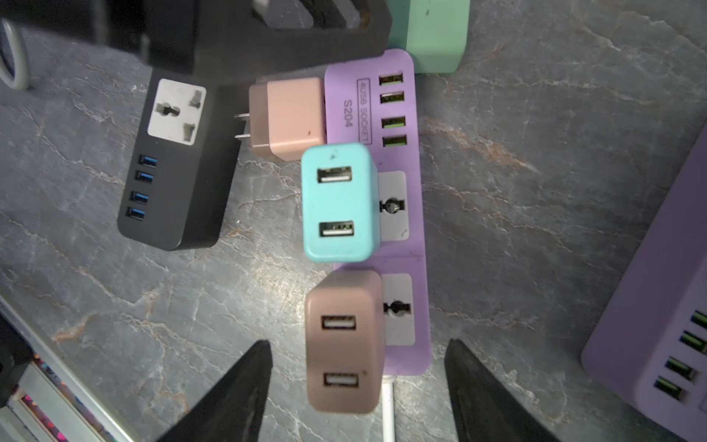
If this scene were split into depth-ordered layers for compositing, would the layer for the purple socket strip sit below the layer for the teal plug at column 337, row 203?
yes
Leaving out the nearer of the teal plug at column 337, row 203 and the purple socket strip to the camera, is the teal plug at column 337, row 203 the one left?
no
